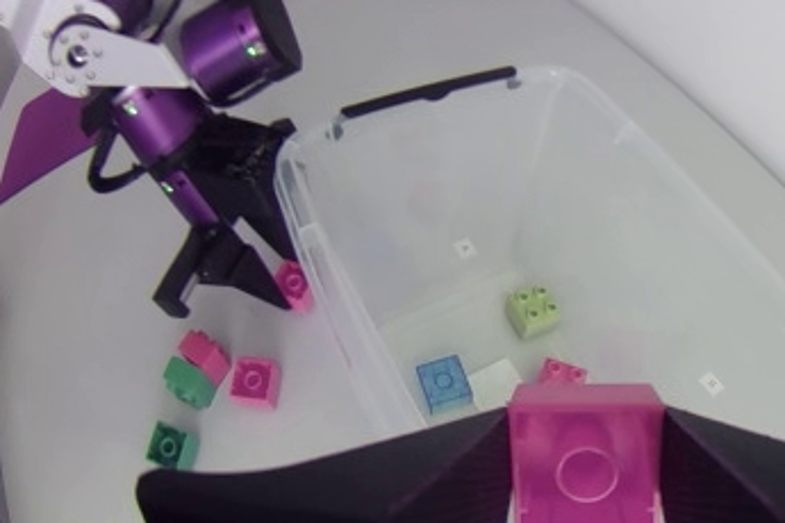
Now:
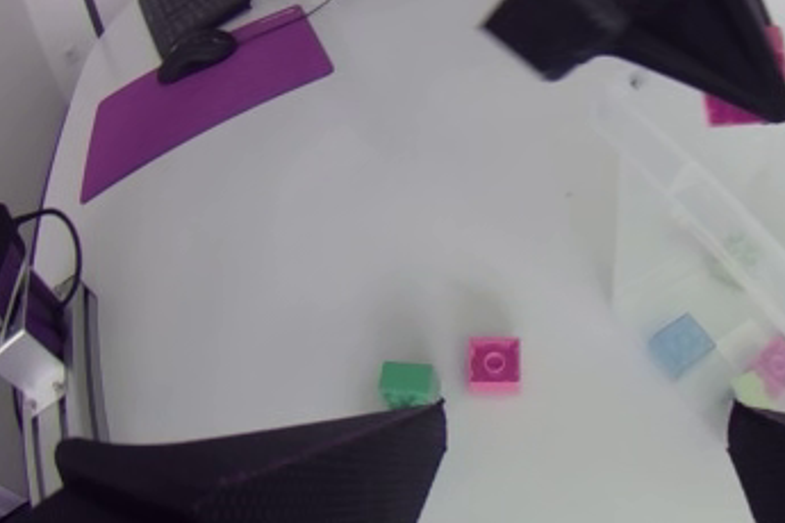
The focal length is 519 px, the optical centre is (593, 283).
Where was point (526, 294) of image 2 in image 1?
[299, 318]
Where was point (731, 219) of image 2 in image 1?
[326, 279]
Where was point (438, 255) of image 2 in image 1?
hidden
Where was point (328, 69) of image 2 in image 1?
hidden
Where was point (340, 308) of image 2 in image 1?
[158, 319]
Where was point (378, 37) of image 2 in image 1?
hidden
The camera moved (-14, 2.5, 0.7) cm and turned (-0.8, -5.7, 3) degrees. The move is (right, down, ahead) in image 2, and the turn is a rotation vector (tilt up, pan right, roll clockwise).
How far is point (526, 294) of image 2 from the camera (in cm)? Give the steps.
In image 1: (299, 318)
Lens distortion: too large to triangulate
Estimated depth: about 36.6 cm
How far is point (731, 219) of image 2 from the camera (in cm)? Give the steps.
In image 1: (326, 279)
Lens distortion: too large to triangulate
Estimated depth: about 19.1 cm
